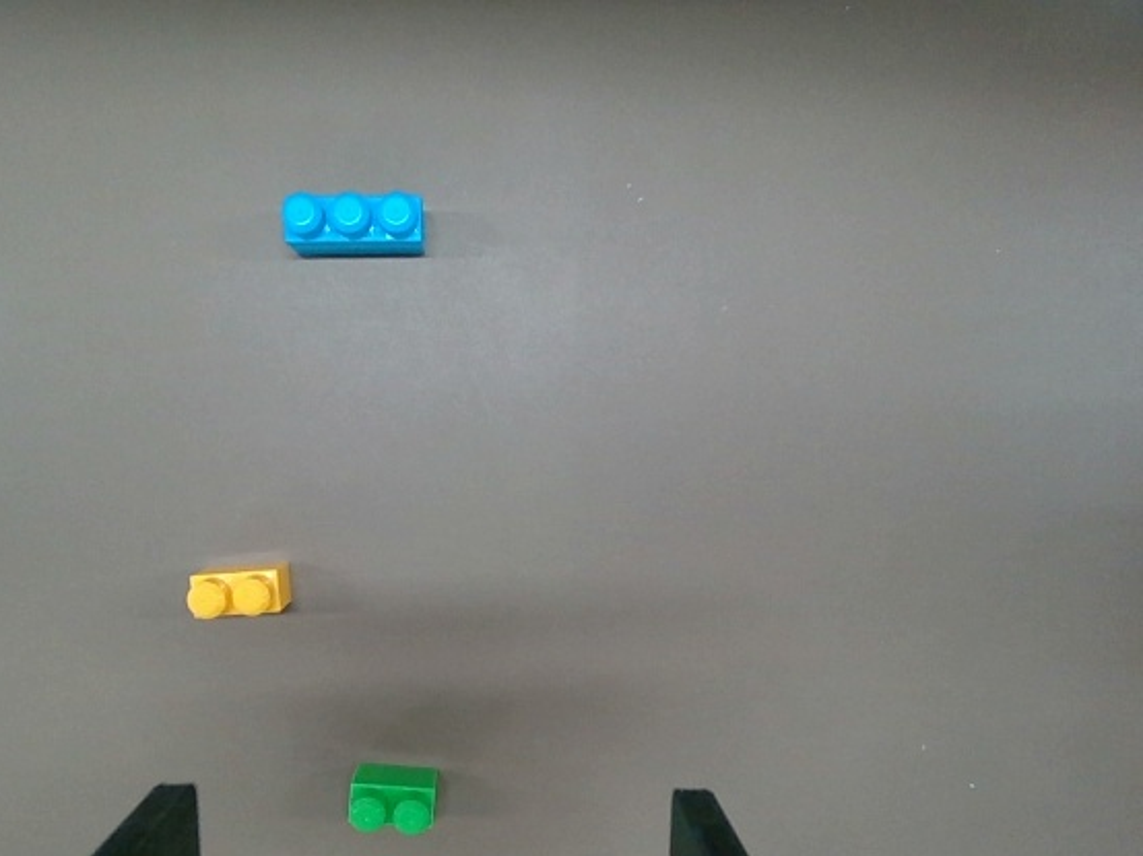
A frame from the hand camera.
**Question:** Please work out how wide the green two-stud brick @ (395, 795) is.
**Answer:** 1.8 in

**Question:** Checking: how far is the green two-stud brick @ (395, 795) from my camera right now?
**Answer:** 23.1 in

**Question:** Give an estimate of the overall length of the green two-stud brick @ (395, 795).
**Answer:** 2.5 in

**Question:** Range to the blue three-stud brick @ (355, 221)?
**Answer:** 21.3 in

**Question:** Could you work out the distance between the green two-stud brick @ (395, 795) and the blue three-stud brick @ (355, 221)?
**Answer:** 16.1 in

